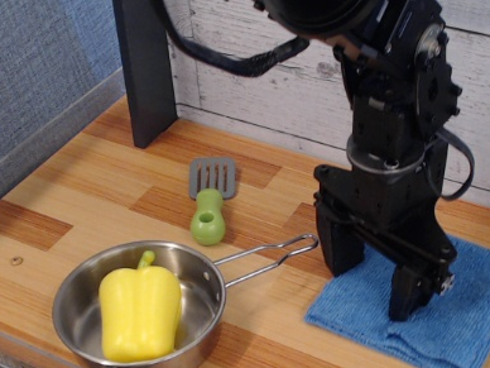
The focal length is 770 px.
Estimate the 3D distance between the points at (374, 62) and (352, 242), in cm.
17.6
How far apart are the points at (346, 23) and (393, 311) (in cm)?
21.1
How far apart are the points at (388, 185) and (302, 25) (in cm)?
13.2
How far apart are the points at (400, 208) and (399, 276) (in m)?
0.037
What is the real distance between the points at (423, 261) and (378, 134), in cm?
7.8
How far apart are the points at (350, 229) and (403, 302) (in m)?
0.055
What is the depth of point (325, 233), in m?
0.456
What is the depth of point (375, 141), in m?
0.374
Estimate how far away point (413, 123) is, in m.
0.368
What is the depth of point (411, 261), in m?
0.415
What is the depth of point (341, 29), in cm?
26.9
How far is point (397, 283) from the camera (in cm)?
42.2
